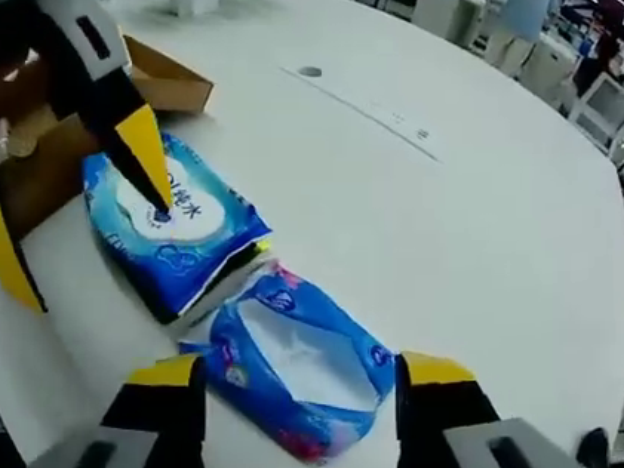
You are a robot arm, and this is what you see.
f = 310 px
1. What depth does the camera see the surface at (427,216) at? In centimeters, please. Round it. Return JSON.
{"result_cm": 32}
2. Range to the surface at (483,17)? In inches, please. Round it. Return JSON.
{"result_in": 76}
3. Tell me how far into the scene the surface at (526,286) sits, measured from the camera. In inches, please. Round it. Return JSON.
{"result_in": 11}
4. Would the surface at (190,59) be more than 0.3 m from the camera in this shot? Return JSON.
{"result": true}
